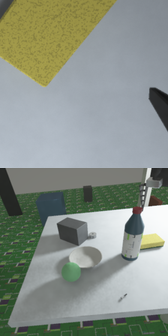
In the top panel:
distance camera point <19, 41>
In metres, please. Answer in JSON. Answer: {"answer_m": 0.217}
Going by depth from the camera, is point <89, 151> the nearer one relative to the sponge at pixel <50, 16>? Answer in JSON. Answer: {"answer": false}
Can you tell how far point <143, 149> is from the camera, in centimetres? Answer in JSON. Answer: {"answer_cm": 31.0}
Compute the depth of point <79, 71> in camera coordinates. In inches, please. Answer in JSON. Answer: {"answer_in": 10.4}
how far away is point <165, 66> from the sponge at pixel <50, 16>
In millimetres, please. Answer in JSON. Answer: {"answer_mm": 133}
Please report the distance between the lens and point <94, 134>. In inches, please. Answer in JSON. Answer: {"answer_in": 11.7}
